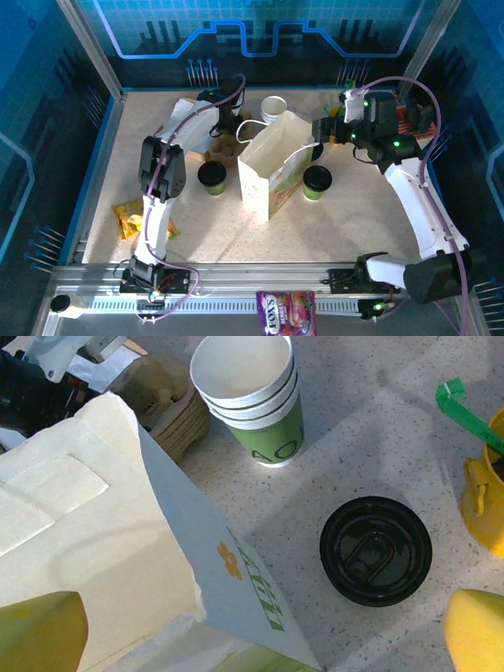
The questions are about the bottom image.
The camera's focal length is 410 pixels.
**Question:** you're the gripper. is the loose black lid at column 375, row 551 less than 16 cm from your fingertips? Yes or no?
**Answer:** no

